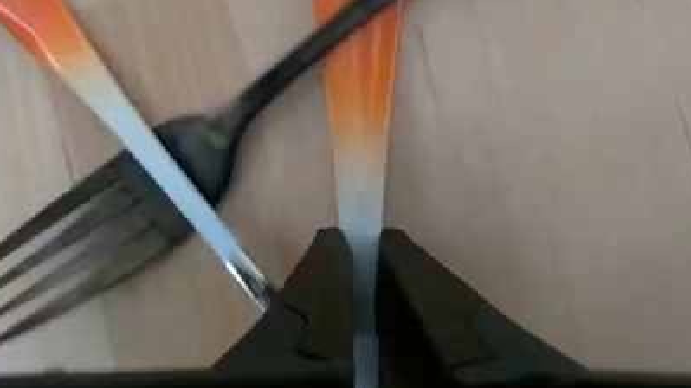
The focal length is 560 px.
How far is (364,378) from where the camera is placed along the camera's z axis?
99mm

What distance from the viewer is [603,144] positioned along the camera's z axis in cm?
10.6

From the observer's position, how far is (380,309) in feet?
0.31

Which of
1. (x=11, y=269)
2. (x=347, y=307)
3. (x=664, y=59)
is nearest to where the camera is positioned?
(x=347, y=307)

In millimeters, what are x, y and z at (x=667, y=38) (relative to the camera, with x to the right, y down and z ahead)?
(58, -28, 104)

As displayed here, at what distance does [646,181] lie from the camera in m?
0.10

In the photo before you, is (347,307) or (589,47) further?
(589,47)

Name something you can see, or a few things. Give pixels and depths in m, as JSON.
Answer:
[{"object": "dark fork", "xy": [191, 155], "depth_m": 0.114}]

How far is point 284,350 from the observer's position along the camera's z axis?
0.203ft

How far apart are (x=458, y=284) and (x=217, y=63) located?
7.0cm

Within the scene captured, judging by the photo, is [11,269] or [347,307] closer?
[347,307]

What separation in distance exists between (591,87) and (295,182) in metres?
0.06

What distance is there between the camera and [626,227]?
0.347 feet

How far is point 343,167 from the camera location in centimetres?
10.8

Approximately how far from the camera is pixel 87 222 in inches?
4.70

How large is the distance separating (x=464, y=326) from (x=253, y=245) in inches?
2.25

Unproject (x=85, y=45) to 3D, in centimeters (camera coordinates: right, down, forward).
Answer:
(-5.6, -3.2, 11.6)
